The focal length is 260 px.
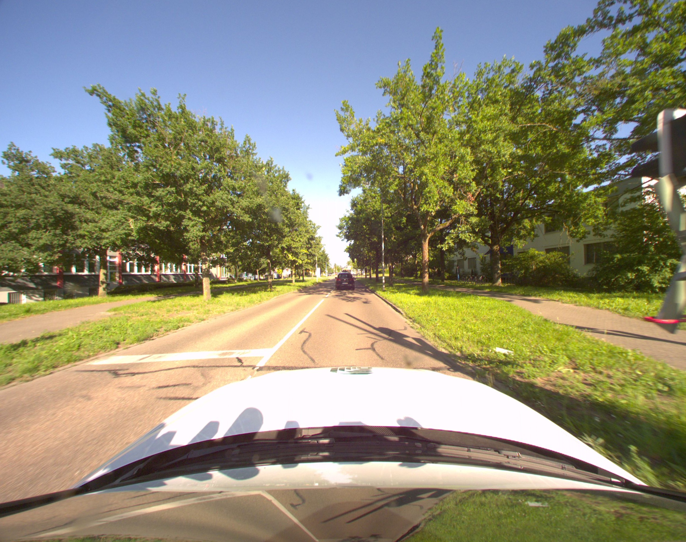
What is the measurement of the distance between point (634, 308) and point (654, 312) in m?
9.27

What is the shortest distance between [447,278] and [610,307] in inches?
1189

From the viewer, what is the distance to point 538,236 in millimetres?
24816

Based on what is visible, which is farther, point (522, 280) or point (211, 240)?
point (522, 280)

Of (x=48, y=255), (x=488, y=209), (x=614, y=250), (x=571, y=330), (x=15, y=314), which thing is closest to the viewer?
(x=571, y=330)

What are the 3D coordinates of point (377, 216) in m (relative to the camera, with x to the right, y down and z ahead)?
(2.87, -5.19, 25.36)

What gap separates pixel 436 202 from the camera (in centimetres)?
798

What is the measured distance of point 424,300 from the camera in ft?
41.7

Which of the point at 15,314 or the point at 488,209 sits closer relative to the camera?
the point at 15,314

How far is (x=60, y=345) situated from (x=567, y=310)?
14736 millimetres

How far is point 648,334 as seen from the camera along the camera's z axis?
5.66 m

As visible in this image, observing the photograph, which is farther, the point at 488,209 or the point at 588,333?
the point at 488,209

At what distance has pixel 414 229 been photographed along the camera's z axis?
26.5 meters

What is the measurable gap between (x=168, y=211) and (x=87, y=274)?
22.2m

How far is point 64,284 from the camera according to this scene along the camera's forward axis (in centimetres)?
2293

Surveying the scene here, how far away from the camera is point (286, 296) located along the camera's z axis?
2018 cm

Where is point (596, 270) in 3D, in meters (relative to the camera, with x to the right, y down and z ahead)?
(14.29, 0.08, 14.77)

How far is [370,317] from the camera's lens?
9.17 metres

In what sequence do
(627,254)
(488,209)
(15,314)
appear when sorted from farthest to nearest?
1. (488,209)
2. (627,254)
3. (15,314)

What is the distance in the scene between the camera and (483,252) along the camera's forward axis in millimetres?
38180

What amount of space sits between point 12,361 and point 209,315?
19.1ft

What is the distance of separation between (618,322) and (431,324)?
4.99m

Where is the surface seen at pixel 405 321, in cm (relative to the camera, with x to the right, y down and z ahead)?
(184, 164, 814)
